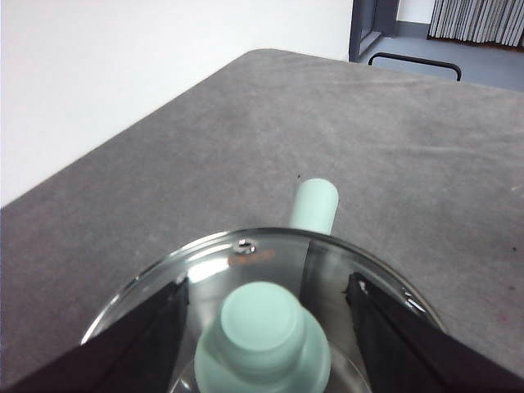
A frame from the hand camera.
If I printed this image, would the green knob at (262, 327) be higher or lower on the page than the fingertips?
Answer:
lower
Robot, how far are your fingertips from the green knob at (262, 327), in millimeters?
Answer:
14 mm
